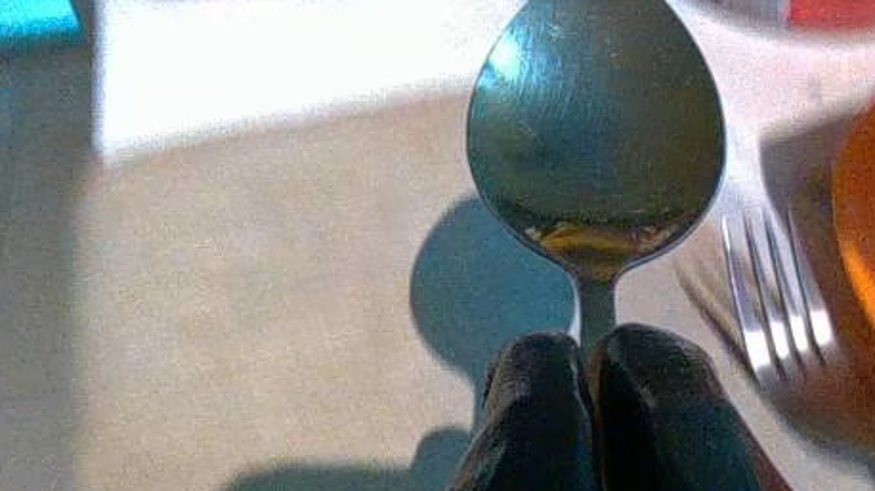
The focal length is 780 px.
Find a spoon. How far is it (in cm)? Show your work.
Pixel: (593, 123)
Edges: (517, 13), (674, 247)
Span in the image = sqrt((674 - 517)^2 + (247 - 13)^2) = 282 px
Physical span ≈ 5.0 cm
Depth = focal length * physical span / span in the image = 780 * 5.0 / 282 = 13.8 cm
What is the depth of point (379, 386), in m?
0.185
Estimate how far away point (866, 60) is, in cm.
32.1
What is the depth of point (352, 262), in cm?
21.7
